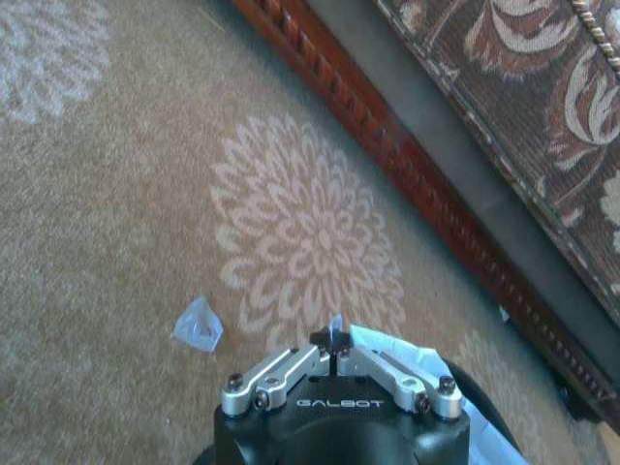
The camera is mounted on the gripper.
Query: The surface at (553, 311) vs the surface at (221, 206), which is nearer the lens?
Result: surface at (221, 206)
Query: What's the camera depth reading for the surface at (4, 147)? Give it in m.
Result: 0.326
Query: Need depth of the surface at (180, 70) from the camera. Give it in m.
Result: 0.519
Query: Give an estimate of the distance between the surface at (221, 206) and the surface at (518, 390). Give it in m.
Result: 0.880
